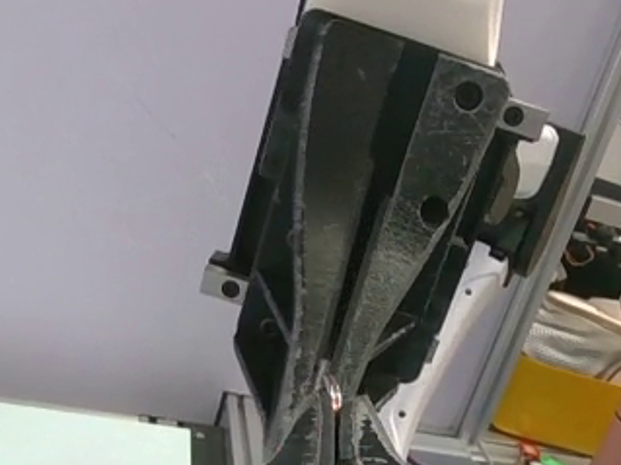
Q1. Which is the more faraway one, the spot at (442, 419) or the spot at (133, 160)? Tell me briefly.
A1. The spot at (442, 419), by depth.

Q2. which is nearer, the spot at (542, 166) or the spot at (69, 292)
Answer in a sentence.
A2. It's the spot at (542, 166).

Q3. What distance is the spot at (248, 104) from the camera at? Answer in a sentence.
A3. The camera is 75.9 cm from the spot at (248, 104).

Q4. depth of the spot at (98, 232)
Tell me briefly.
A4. Roughly 77.6 cm from the viewpoint.

